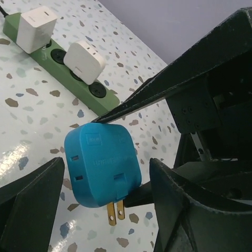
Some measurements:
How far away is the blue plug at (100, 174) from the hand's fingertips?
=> approx 1.6 centimetres
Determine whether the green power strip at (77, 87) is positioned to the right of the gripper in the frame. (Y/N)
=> N.
